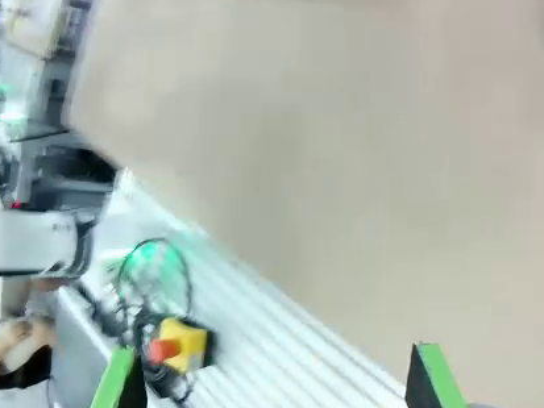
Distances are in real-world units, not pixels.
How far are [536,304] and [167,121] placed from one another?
1.782ft

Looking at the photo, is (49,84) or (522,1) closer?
(522,1)

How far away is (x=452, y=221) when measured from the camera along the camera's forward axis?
375mm

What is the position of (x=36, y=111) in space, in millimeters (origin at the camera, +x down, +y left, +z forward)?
(-384, 947, 1745)

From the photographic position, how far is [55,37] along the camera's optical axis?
1677 millimetres

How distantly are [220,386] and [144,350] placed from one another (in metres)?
0.226

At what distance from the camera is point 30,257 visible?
2.678 ft

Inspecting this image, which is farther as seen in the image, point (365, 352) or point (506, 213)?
point (365, 352)

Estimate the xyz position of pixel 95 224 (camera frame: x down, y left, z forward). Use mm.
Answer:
(39, 361, 931)

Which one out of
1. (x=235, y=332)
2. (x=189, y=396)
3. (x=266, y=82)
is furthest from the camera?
(x=189, y=396)

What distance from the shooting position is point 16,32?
6.707 ft

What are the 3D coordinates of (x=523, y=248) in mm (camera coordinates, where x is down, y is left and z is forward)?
(32, -192, 329)

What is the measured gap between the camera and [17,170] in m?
1.774

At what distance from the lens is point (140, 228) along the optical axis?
98.1 centimetres

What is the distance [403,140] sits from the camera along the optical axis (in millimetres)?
412

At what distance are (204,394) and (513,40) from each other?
73.9 cm

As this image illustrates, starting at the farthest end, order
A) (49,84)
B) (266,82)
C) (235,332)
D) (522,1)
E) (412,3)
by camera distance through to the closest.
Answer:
1. (49,84)
2. (235,332)
3. (266,82)
4. (412,3)
5. (522,1)

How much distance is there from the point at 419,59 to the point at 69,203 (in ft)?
7.002

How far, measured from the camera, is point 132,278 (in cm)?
95.4

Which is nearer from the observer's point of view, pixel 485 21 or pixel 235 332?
pixel 485 21

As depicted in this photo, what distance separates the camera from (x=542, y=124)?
1.058 ft

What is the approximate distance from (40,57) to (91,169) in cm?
84.2

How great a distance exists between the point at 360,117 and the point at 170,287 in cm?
58.6
